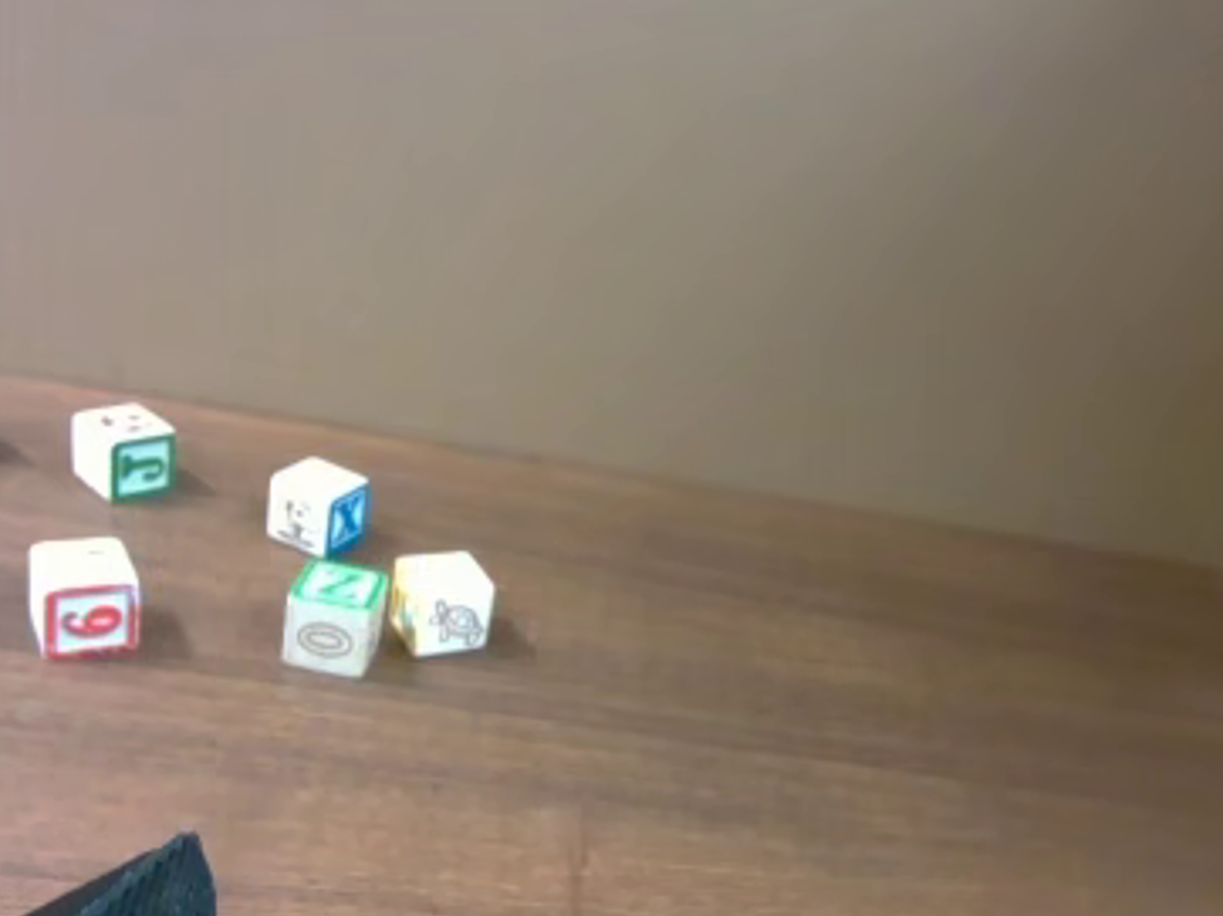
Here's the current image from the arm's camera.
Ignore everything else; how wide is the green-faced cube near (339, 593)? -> 0.033m
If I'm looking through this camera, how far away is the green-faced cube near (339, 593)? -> 0.403m
